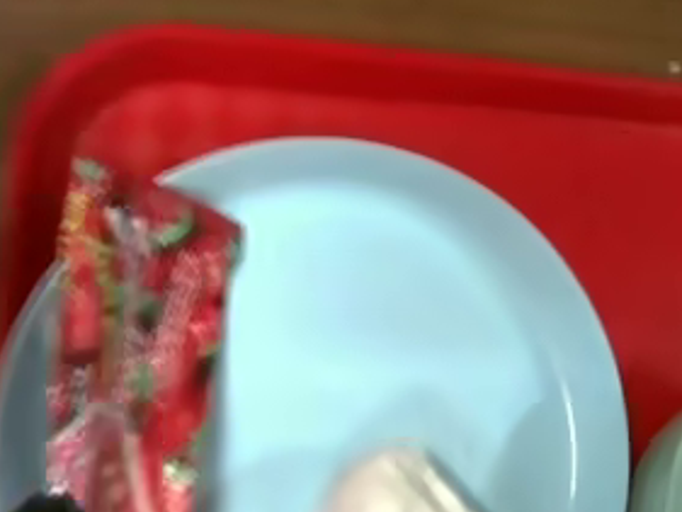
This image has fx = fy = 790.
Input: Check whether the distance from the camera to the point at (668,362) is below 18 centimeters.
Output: no
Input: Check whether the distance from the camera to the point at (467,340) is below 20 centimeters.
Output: no
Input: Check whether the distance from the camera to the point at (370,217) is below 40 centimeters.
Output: yes
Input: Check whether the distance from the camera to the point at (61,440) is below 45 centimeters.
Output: yes
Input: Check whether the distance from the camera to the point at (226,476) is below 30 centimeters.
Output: yes
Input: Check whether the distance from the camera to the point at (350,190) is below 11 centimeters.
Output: no
